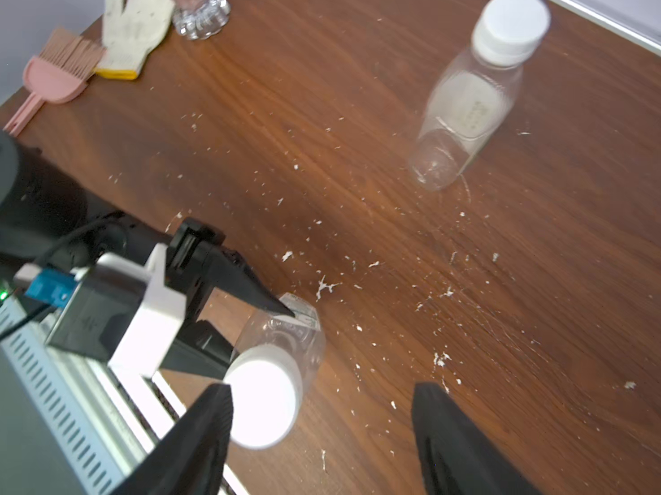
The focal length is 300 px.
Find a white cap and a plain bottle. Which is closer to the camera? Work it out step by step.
White cap: at (510, 29), depth ~ 19.8 cm
Plain bottle: at (475, 92), depth ~ 23.3 cm
Depths: 19.8 < 23.3
Closer: white cap
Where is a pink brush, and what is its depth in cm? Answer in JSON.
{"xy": [56, 74], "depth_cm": 48.3}
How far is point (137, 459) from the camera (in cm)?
32.6
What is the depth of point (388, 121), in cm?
42.0
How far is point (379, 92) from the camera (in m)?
0.435
